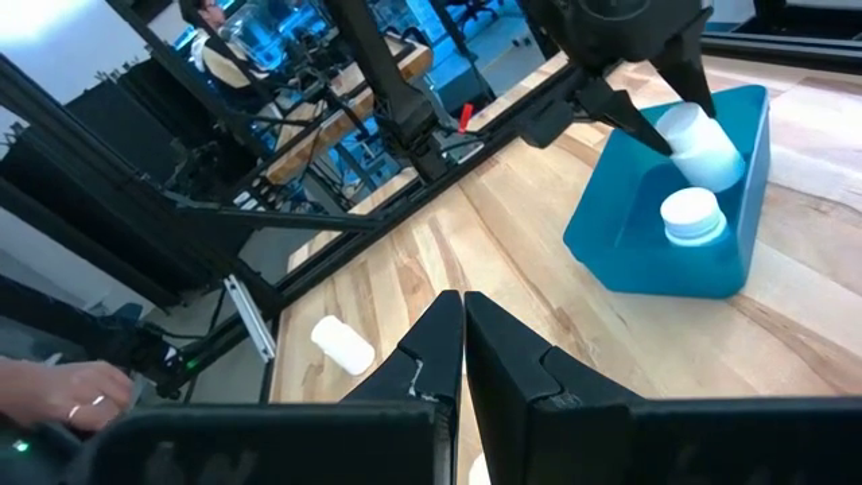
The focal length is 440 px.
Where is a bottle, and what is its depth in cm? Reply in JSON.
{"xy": [692, 216], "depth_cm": 30.3}
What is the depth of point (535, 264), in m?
0.472
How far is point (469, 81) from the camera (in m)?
2.318
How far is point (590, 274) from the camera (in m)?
0.417
